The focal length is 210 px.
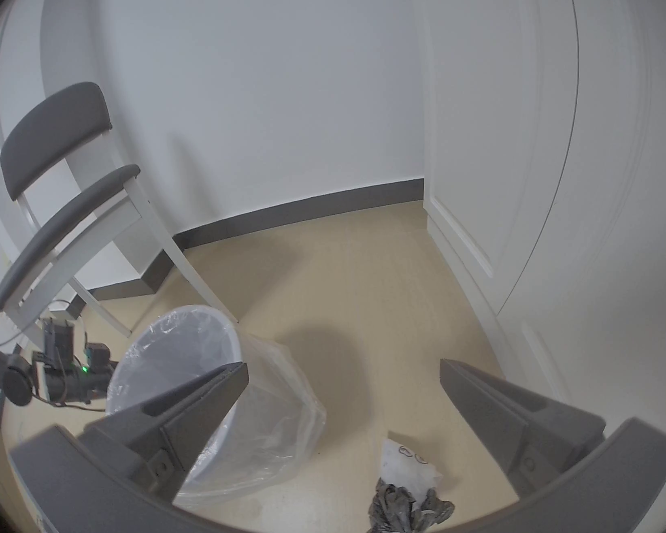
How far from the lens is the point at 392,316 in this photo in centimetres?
45.5

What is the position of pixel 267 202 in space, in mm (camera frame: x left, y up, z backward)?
(263, 251, -791)

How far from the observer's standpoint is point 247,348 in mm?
209

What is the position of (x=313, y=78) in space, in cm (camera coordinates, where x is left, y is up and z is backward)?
(6.4, 57.0, -49.9)

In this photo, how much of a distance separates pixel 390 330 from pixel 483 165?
360 millimetres

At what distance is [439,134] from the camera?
37.5 cm

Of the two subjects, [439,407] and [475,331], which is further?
[475,331]

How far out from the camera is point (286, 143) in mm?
641

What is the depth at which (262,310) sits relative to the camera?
54.6 cm

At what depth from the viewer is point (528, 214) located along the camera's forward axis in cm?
19.5

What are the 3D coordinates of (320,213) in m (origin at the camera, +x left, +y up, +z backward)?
(0.049, 0.212, -0.826)

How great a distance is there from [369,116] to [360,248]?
43.7cm

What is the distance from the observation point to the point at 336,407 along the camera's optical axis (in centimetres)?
34.1

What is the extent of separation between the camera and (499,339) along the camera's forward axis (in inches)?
12.10

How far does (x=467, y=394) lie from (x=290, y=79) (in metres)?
0.778

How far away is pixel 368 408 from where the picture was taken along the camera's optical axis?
1.078ft

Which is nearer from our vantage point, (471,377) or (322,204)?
(471,377)

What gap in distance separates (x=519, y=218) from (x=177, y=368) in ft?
1.847

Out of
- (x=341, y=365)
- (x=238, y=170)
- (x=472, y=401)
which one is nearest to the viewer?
(x=472, y=401)

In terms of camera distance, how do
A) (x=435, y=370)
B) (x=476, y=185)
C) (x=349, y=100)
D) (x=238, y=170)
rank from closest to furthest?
(x=476, y=185) < (x=435, y=370) < (x=349, y=100) < (x=238, y=170)

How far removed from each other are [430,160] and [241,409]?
59.6 cm

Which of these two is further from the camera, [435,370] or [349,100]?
[349,100]

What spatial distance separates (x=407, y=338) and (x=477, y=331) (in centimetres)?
15.5
